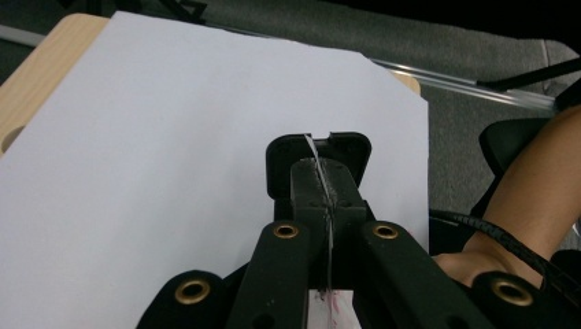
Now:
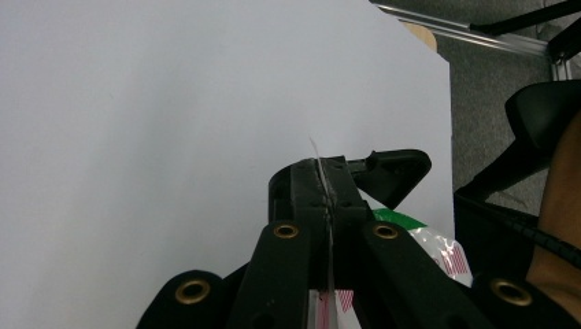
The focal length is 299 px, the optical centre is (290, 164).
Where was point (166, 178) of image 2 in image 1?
[197, 180]
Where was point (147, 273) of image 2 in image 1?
[176, 250]
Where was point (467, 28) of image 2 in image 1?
[474, 84]
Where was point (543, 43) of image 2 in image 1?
[550, 98]
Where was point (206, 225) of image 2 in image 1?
[224, 217]
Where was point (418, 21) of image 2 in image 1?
[427, 77]
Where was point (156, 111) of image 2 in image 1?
[194, 132]
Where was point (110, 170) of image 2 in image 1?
[156, 172]
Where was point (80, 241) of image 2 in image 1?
[129, 223]
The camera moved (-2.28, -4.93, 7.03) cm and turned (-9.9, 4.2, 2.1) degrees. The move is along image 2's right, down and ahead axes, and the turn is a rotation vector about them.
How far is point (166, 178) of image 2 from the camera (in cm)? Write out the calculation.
In image 1: (197, 180)
Lens distortion: small
Corrected for the turn = (197, 180) rotated by (9.9, -4.2, -2.1) degrees = (172, 132)
Disparity in y = 132 - 178 = -46 px
Pixels from centre = 132 - 164 = -32 px
Depth = (focal length × move down - pixels from centre × move ahead) / disparity = (299 × (-4.93) - (-32) × 7.03) / (-46) = (-1474.07 - (-224.96)) / (-46) = -1249.11 / (-46) = 27.2 cm
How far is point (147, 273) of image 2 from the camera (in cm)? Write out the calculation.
In image 1: (176, 250)
Lens distortion: small
Corrected for the turn = (176, 250) rotated by (9.9, -4.2, -2.1) degrees = (157, 202)
Disparity in y = 202 - 273 = -71 px
Pixels from centre = 202 - 164 = 38 px
Depth = (focal length × move down - pixels from centre × move ahead) / disparity = (299 × (-4.93) - 38 × 7.03) / (-71) = (-1474.07 - 267.14) / (-71) = -1741.21 / (-71) = 24.5 cm
